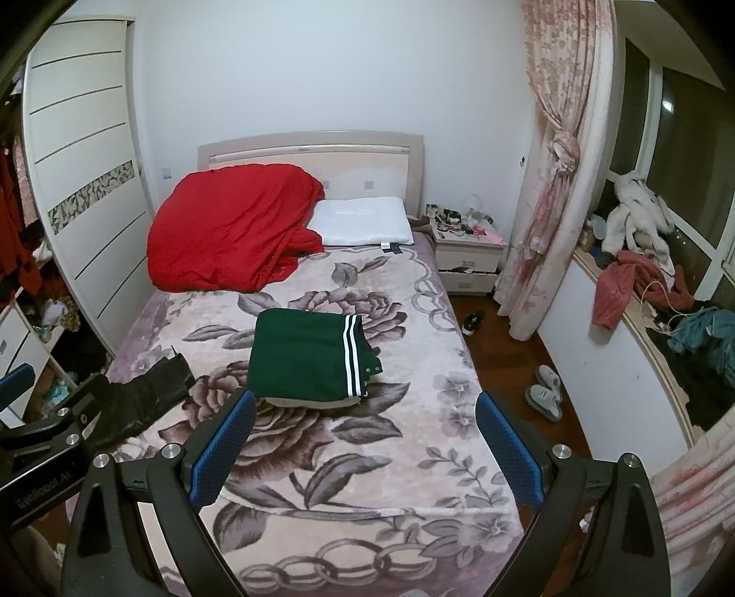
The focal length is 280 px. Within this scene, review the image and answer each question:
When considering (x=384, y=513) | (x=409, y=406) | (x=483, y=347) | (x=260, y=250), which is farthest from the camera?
(x=483, y=347)

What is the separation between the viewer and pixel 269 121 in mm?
1314

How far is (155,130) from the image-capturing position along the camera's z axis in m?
1.11

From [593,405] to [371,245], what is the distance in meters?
1.50

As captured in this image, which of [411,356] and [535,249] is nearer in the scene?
[411,356]

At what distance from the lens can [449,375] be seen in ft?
2.94

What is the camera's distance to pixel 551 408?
1270 mm

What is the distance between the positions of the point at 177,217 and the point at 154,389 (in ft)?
2.87

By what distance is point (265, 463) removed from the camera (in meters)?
0.64

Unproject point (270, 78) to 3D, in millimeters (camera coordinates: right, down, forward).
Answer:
(-548, -1281, 1140)

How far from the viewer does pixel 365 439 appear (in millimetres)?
722

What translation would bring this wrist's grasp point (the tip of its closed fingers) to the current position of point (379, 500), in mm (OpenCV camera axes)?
(26, 440, 467)

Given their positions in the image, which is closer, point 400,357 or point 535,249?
point 400,357

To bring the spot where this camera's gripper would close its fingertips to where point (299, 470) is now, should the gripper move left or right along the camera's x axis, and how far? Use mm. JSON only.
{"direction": "left", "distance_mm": 180}

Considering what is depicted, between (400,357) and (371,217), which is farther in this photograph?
(371,217)

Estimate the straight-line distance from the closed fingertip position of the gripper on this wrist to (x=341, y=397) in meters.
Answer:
0.65

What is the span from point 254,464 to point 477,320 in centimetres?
153.0

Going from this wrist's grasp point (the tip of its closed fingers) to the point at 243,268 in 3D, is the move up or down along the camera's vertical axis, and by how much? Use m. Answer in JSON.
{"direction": "up", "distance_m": 0.211}

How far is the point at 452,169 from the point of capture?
1710 millimetres

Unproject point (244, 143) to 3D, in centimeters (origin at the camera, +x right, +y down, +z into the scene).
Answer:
(-72.1, -96.0, 134.3)

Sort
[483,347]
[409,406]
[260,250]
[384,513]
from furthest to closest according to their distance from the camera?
1. [483,347]
2. [260,250]
3. [409,406]
4. [384,513]

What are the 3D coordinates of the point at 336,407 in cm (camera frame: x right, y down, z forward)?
(-9.2, 28.1, 78.1)

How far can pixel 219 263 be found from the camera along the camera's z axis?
113.9 cm

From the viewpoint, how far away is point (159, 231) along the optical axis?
3.621 feet

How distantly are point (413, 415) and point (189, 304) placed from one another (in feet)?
3.35

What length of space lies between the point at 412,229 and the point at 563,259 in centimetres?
93.9

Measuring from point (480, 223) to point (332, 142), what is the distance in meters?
1.17
